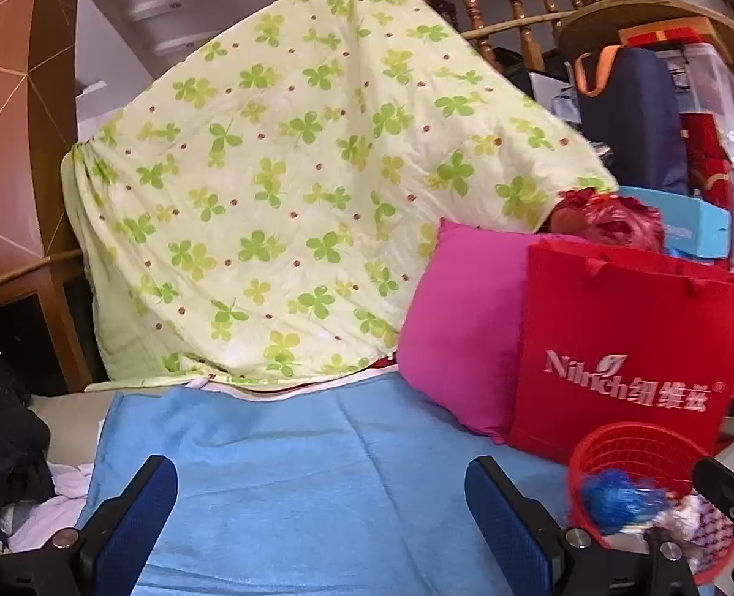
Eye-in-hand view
camera range to point (383, 529) ... 42 centimeters
point (551, 169) distance from lens ... 68 centimeters
far object point (587, 252) vs point (208, 271) ... Point (208, 271)
point (551, 169) distance from point (345, 198) ... 60 centimeters
